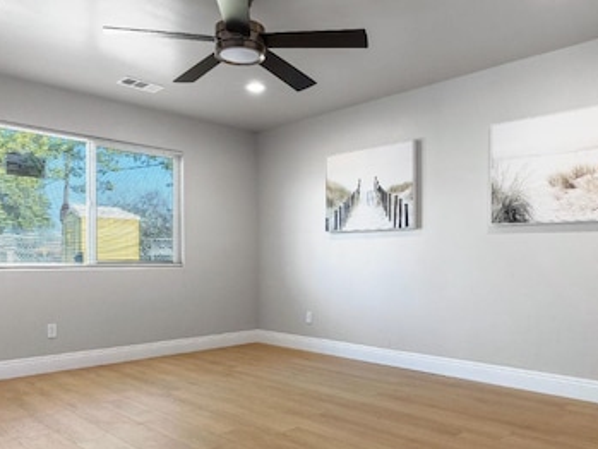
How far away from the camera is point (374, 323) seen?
15.7 feet

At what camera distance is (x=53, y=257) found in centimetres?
465

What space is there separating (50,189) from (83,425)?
2.59 metres

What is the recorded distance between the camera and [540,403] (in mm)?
3319

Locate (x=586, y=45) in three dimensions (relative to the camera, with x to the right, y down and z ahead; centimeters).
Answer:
(210, -129, 362)

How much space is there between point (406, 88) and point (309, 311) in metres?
2.57

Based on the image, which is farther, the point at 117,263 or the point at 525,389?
the point at 117,263

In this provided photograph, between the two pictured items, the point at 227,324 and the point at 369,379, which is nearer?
the point at 369,379

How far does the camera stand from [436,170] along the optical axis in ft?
14.6

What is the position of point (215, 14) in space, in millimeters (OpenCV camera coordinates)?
(-541, -1346, 3299)

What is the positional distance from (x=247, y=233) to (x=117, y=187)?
1.65 metres

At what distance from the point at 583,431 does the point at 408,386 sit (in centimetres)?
133

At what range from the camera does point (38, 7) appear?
10.6ft

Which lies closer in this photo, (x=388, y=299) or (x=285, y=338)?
(x=388, y=299)

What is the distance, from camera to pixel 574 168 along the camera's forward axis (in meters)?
3.56

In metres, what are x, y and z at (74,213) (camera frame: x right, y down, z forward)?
(-2.21, -0.09, 4.85)

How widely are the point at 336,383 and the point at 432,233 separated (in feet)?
5.27

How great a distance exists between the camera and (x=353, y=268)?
5.05 metres

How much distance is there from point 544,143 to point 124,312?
4.16 meters

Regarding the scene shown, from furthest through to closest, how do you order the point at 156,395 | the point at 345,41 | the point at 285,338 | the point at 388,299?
the point at 285,338 → the point at 388,299 → the point at 156,395 → the point at 345,41

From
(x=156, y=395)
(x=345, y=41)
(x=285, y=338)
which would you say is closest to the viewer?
(x=345, y=41)

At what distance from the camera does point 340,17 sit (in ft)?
10.8

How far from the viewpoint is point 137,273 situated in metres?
5.10
